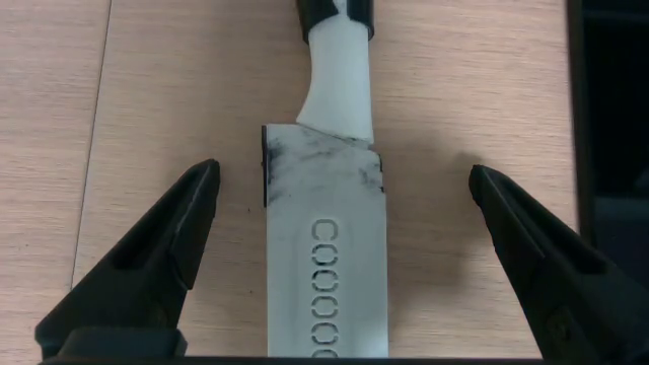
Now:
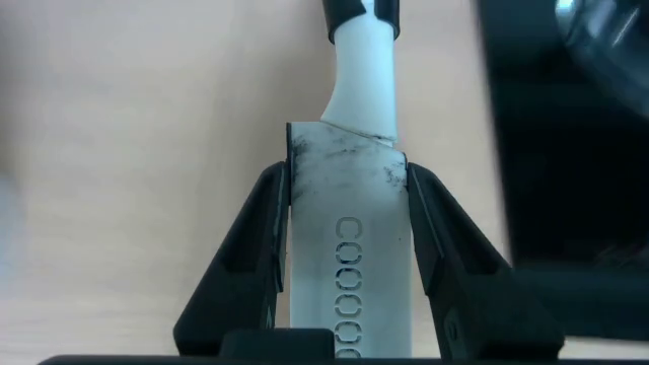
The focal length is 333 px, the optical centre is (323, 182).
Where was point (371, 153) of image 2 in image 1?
moved
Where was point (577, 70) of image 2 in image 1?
out of view
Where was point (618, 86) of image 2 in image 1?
out of view
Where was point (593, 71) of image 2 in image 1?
out of view
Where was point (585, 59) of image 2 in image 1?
out of view
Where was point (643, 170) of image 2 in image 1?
out of view
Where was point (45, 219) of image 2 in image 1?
out of view
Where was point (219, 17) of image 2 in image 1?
out of view
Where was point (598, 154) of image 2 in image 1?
out of view
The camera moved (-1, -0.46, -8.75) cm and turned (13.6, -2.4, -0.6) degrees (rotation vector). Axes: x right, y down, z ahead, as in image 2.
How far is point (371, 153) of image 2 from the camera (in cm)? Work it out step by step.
Same point in image 1: it moved, so can't triangulate
Depth: about 12.9 cm
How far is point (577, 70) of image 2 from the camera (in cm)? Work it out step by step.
Same point in image 1: out of view, so can't triangulate
Depth: about 22.2 cm
